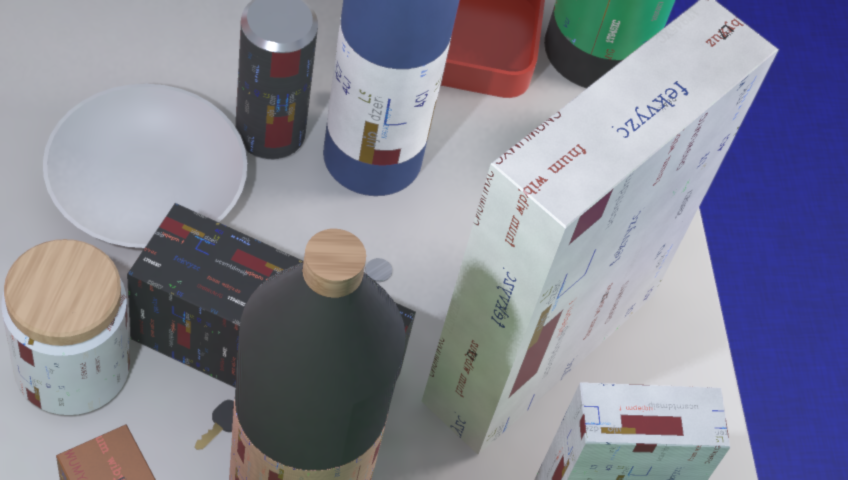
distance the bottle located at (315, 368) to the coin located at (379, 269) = 34 cm
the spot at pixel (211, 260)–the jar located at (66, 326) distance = 11 cm
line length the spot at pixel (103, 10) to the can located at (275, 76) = 22 cm
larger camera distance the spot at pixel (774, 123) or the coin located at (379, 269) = the spot at pixel (774, 123)
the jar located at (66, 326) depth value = 94 cm
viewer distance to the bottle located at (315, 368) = 78 cm
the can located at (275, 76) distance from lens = 107 cm
